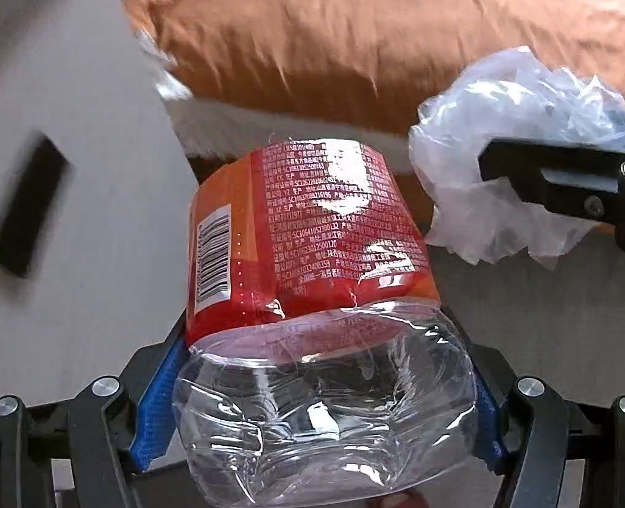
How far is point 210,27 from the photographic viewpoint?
473mm

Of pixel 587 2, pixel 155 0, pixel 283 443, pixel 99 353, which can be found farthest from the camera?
pixel 587 2

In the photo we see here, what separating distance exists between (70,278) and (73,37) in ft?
0.482

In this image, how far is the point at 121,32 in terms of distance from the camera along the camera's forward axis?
0.692ft

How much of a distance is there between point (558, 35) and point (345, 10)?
41.3 centimetres

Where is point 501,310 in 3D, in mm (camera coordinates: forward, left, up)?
(820, -454, -145)

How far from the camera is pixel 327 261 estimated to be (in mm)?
91

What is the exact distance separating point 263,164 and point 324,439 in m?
0.076

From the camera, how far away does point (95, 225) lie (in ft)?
0.737

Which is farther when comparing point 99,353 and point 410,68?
point 410,68

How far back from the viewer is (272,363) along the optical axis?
0.084 m

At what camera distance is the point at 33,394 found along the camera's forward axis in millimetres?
156

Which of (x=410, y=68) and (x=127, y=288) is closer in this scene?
(x=127, y=288)

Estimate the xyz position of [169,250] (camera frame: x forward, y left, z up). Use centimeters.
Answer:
(36.0, 14.4, 0.2)

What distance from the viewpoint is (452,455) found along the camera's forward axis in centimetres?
7.2

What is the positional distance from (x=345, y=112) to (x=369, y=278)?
43.6 cm

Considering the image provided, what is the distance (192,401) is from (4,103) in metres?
0.160

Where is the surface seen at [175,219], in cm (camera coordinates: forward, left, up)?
(36.8, 14.1, 3.4)

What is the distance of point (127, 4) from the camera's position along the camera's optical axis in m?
0.383

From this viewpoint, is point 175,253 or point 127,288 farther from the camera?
point 175,253

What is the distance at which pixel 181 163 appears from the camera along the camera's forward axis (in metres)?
0.368

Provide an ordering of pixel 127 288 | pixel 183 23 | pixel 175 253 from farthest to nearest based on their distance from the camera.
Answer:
pixel 183 23, pixel 175 253, pixel 127 288

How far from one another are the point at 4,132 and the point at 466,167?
0.196 m
